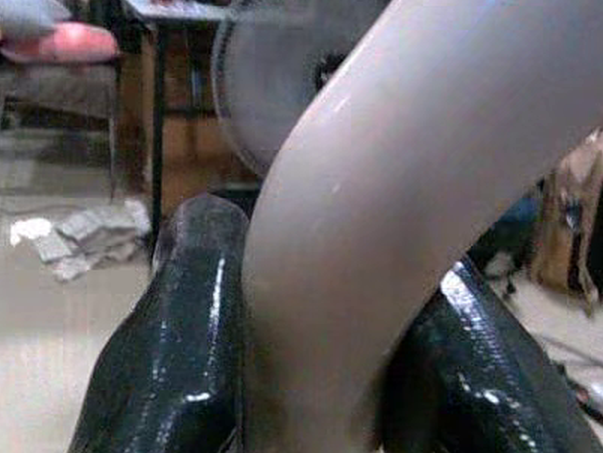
Prompt: the depth at the point near (420, 183)?
Response: 6.0 centimetres

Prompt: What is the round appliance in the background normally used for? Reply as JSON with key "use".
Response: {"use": "blowing air to cool a room"}

Prompt: Next, the distance between the spot at pixel (279, 327) and the point near (420, 183).
Response: 2.2 centimetres

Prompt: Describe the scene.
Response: A thick, smooth, pale curved object runs from the upper right down between two shiny black gripper fingers. Behind it, a large round fan stands near a dark-legged table in a cluttered room. A crumpled pale heap lies on the light floor at the left.

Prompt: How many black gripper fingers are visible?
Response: There are two black gripper fingers visible.

